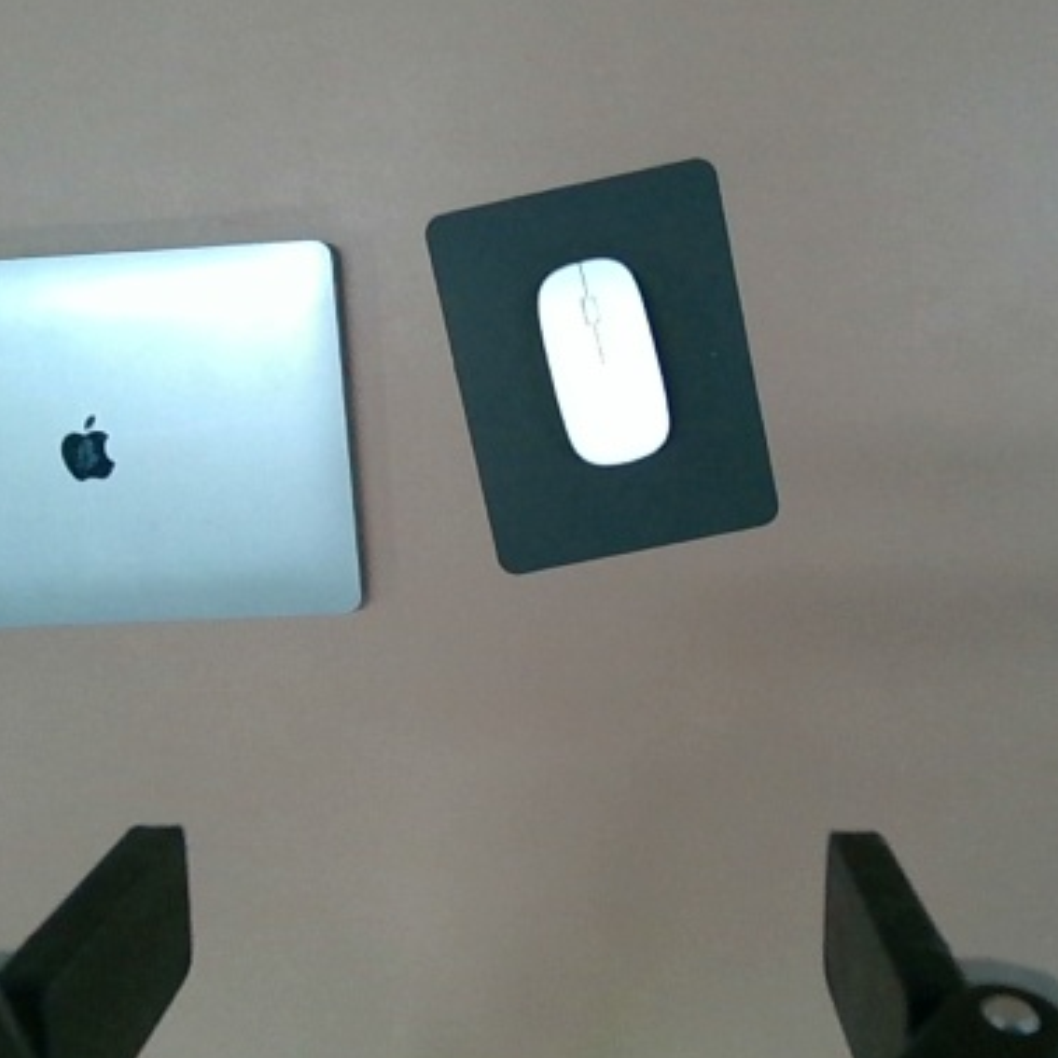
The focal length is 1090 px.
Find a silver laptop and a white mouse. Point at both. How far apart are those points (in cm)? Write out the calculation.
Silver laptop: at (76, 438), depth ≈ 61.9 cm
White mouse: at (594, 309), depth ≈ 59.1 cm
Gap in the image plane ≈ 30.4 cm
Depth gap = 61.9 − 59.1 = 2.8 cm
Total distance = √(gap in the image plane² + depth gap²) = √(30.4² + 2.8²) = 30.5 cm
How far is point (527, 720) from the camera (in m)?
0.647
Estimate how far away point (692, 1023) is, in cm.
67.4
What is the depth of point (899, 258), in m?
0.601
